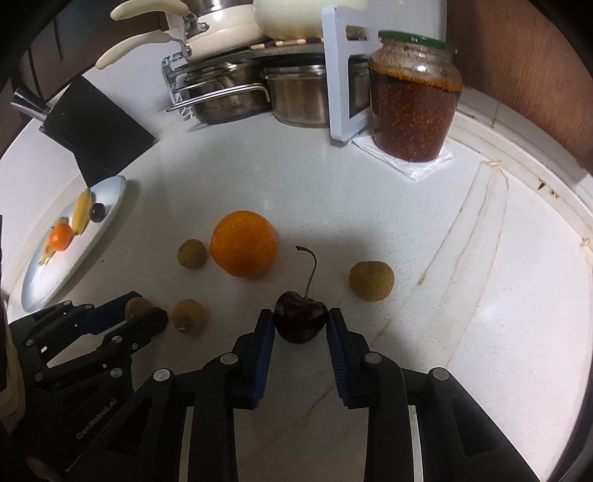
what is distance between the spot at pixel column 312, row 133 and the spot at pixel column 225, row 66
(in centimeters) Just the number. 19.0
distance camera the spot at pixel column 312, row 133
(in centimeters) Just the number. 28.0
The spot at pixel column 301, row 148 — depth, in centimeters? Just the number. 25.6
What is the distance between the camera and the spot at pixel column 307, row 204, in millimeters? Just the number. 198
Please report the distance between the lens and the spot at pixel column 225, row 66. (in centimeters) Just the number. 25.3
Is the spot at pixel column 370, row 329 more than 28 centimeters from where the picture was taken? No
